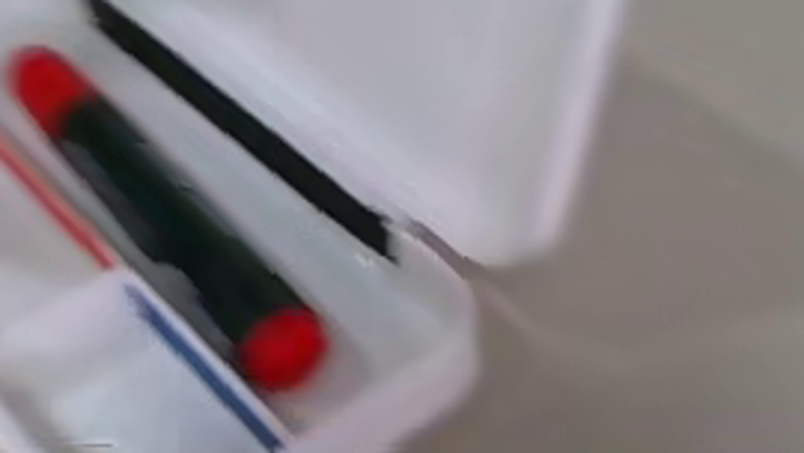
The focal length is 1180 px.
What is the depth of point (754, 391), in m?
0.23
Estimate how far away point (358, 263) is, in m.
0.25
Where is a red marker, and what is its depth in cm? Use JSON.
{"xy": [275, 338], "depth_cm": 22.1}
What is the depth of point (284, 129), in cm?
26.5
